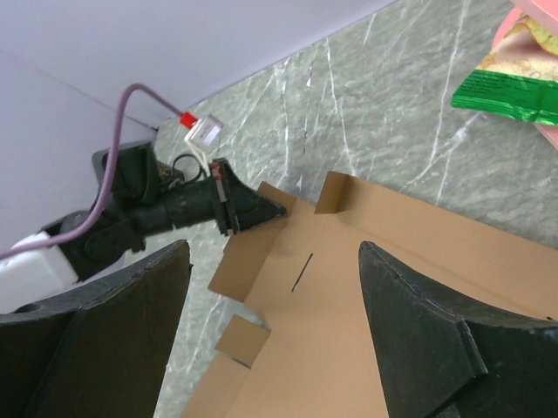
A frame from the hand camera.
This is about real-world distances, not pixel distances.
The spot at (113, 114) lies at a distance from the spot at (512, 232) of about 90.4 cm.
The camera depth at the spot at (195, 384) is 52.9 cm.
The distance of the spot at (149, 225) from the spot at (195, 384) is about 27.8 cm.
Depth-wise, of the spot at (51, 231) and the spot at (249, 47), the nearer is the spot at (51, 231).
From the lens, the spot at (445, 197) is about 38.8 cm away.
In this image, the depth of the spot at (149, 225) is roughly 41.6 cm.
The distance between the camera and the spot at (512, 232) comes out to 33.6 cm.
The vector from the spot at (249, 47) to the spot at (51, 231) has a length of 49.9 cm.
